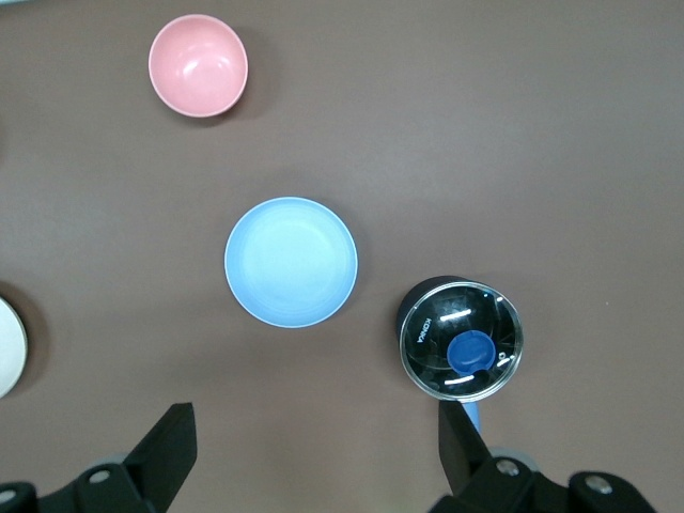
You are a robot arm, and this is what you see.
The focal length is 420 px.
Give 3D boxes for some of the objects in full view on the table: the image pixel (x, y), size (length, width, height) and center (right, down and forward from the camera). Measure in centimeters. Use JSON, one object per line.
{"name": "light blue plate", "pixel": [291, 262], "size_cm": [19.4, 19.3, 2.3], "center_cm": [-7.6, 1.0, 63.3]}

